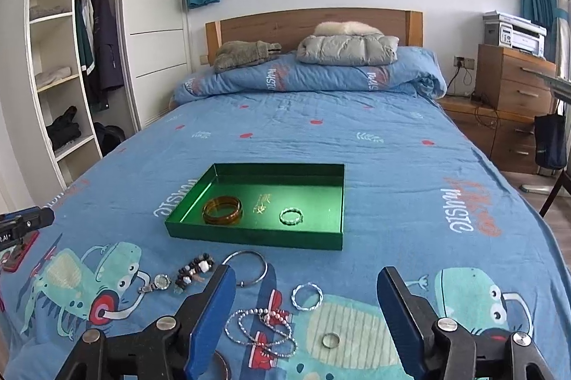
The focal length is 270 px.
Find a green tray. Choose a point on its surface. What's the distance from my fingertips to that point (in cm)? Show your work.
Where the fingertips would meet: at (308, 273), depth ~ 12.9 cm
Green tray: at (320, 207), depth ~ 48.9 cm
Forward = object depth - fingertip depth = 48.9 - 12.9 = 36.0 cm
Right of the fingertips ~ 2.5 cm
Down from the fingertips ~ -2.1 cm
Distance = sqrt(forward**2 + right**2 + down**2) = sqrt(36.0**2 + 2.5**2 + (-2.1)**2) = 36.1 cm
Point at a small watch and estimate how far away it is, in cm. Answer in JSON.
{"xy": [157, 284], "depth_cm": 34.8}
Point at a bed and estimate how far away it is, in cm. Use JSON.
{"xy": [411, 171], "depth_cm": 59.8}
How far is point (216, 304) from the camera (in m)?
0.09
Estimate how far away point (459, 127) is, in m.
1.45
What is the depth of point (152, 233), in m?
0.45
